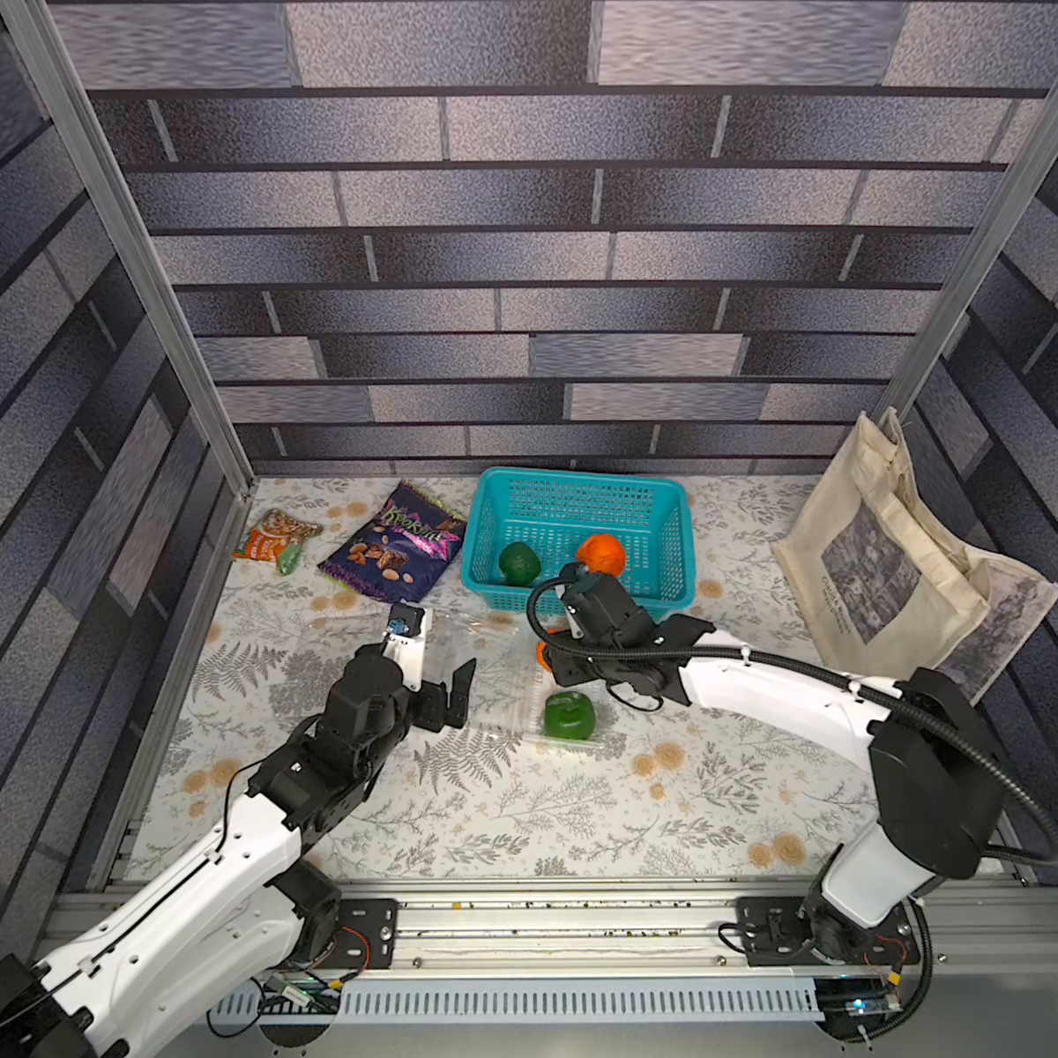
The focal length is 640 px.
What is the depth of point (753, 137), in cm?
83.1
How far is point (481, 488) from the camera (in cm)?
108.1
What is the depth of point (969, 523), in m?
0.957
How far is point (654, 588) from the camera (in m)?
1.075
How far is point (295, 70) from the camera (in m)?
0.763
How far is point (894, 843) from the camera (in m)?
0.494
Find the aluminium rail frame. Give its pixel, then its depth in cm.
(618, 970), 75.1 cm
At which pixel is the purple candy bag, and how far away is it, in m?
(399, 552), 1.055 m
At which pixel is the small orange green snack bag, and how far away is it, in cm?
(279, 538), 109.1 cm
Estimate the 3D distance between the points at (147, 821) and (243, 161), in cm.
87.8
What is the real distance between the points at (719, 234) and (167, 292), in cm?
82.3
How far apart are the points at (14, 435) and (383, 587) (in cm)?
50.6
